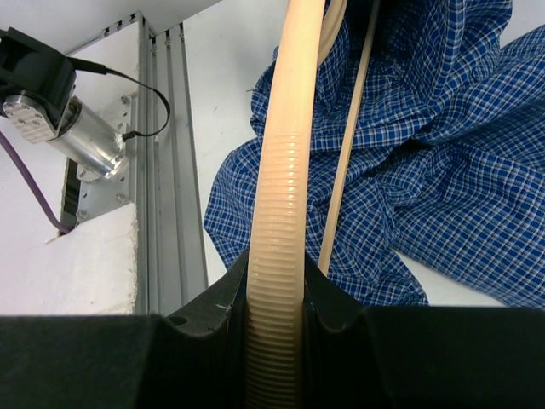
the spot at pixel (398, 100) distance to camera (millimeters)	214
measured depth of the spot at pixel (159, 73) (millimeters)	528
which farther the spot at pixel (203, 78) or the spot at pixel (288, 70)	spot at pixel (203, 78)
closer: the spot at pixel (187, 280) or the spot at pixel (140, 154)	spot at pixel (187, 280)
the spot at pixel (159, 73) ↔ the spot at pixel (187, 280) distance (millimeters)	353
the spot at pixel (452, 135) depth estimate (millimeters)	220
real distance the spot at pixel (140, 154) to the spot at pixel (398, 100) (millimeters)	347
